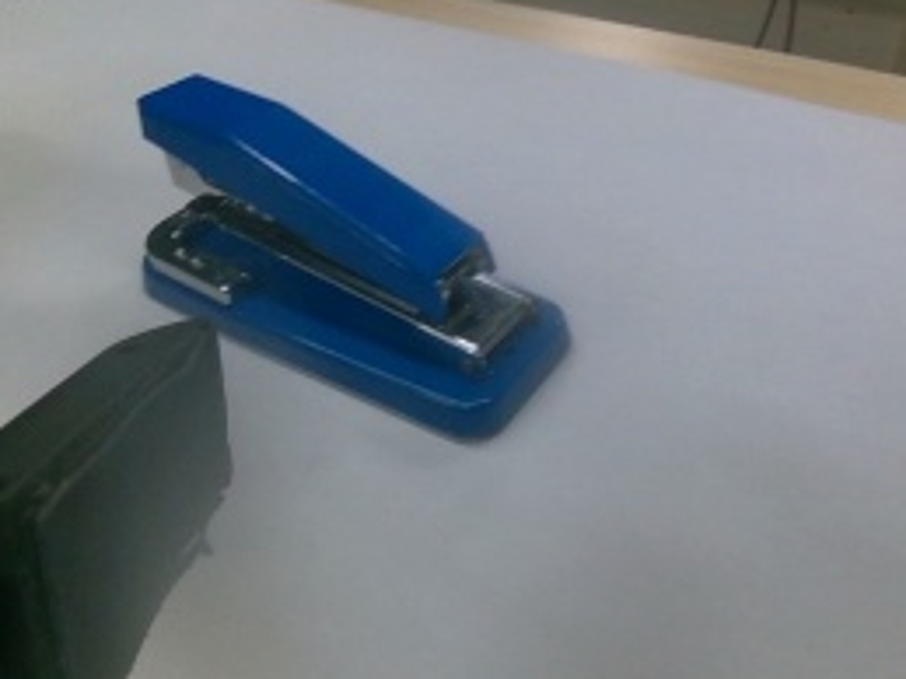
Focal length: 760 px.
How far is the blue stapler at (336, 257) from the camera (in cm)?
20.6
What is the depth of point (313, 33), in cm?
40.7
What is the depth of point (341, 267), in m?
0.207
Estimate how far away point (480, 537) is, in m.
0.167
